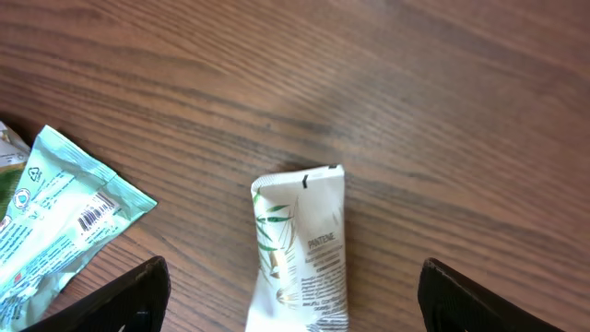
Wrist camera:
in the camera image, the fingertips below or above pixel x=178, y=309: above
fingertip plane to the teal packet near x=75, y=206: 88 millimetres
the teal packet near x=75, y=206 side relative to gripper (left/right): left
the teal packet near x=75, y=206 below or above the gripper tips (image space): above
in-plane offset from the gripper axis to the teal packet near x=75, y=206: left: 139 millimetres, down: 31 millimetres
